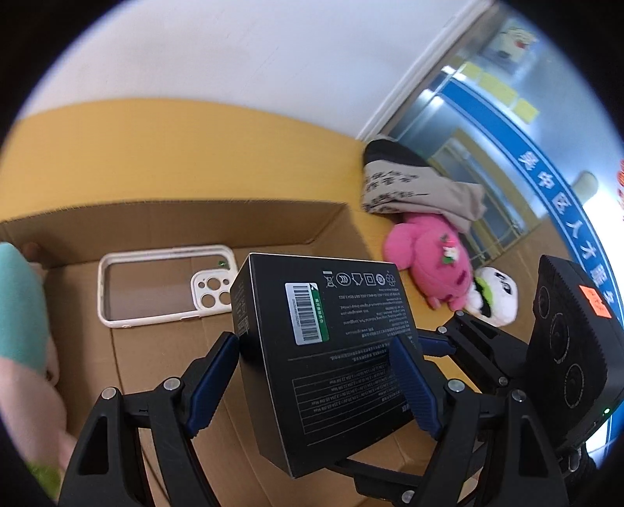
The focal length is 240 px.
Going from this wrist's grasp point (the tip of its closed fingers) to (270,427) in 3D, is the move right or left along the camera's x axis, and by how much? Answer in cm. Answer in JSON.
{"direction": "left", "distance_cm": 1.9}

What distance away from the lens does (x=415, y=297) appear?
1.324ft

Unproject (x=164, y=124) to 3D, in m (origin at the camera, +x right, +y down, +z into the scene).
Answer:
(-0.289, -0.282, 0.339)

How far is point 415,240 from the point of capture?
1.383ft

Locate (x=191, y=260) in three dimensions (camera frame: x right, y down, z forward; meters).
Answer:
(-0.127, -0.009, 0.229)

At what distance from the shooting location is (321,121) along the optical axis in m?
0.660

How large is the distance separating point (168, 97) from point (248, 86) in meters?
0.210

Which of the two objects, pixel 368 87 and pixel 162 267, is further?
pixel 368 87

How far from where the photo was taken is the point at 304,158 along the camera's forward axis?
19.19 inches

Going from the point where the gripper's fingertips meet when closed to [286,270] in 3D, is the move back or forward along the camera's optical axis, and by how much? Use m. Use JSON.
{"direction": "back", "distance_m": 0.021}

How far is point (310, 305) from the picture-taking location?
0.356 ft

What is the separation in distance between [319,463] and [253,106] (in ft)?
2.356

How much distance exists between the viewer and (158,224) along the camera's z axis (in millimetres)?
180

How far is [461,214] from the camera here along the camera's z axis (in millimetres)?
419

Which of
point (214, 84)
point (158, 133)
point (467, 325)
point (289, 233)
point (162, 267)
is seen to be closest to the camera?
point (467, 325)

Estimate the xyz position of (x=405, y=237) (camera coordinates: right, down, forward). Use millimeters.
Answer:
(171, -60, 421)

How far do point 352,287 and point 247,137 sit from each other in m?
0.449

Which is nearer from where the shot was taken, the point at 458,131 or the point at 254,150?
the point at 254,150

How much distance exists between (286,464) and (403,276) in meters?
0.389

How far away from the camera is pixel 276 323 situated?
0.097m

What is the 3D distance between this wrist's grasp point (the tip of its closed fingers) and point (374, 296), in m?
0.040

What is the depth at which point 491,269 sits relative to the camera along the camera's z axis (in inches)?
19.11

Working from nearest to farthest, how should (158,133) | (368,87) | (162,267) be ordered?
1. (162,267)
2. (158,133)
3. (368,87)

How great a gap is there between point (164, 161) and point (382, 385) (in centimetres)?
39.7

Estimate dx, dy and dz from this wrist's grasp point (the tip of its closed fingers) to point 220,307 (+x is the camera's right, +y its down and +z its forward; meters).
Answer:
(-0.088, 0.001, 0.084)

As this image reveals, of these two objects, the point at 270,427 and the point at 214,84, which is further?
the point at 214,84

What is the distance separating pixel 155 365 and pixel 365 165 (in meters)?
0.634
